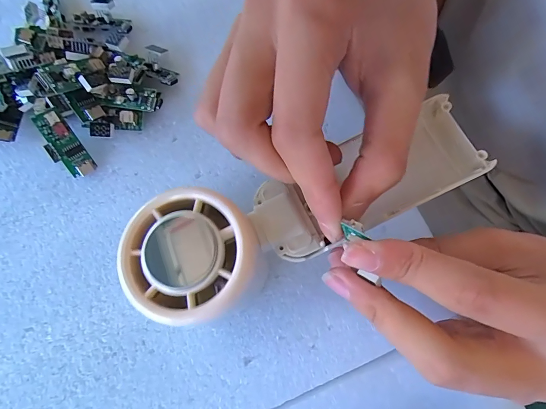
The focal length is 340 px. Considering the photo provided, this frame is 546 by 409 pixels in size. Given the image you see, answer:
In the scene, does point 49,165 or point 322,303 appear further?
point 49,165

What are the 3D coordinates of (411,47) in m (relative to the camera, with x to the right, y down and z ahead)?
(0.054, -0.061, 0.133)

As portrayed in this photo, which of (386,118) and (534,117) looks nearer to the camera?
(386,118)

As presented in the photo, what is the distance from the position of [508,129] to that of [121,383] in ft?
0.98

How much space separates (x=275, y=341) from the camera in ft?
0.59

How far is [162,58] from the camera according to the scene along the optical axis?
21.3cm

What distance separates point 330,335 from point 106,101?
18.3 cm

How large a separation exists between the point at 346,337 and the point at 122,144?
168 millimetres

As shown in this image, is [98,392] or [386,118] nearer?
[386,118]

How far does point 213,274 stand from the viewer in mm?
133

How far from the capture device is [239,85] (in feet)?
0.40

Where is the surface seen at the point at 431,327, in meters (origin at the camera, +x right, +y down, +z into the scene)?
(0.057, 0.045, 0.125)

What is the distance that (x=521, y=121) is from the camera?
0.789 ft

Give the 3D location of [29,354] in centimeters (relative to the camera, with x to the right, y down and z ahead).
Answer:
(-12.8, 7.9, 18.1)

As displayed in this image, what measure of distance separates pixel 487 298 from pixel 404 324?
2.9 cm

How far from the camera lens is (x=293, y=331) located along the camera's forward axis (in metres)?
0.18

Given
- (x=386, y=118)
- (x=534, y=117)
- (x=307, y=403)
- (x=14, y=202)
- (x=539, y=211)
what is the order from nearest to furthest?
1. (x=386, y=118)
2. (x=307, y=403)
3. (x=14, y=202)
4. (x=534, y=117)
5. (x=539, y=211)

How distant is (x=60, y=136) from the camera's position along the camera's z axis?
7.58 inches

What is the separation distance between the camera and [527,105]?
228mm

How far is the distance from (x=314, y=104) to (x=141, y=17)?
0.576 ft

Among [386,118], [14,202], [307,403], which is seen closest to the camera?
[386,118]

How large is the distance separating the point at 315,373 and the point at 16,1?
0.31 meters

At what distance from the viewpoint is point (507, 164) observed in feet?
0.89
